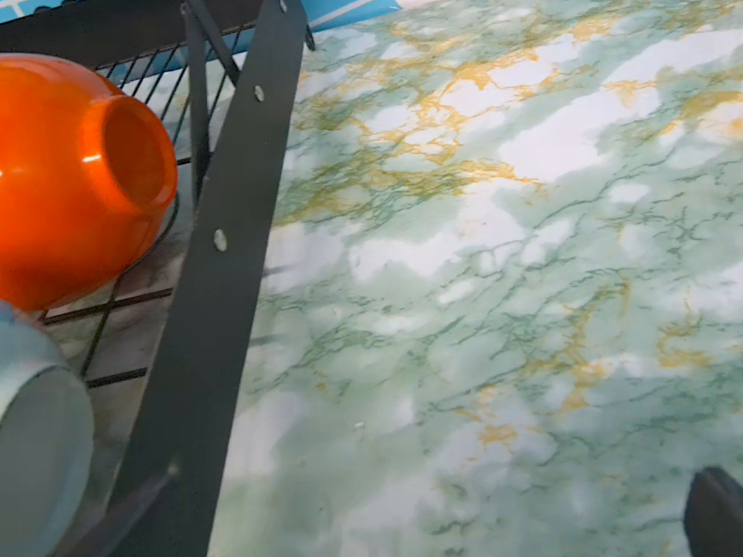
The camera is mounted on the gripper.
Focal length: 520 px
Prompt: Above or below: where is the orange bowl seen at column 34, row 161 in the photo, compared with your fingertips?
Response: Above

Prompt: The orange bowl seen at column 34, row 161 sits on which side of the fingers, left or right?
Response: Left

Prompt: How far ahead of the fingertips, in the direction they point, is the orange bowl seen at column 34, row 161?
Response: 4.7 in

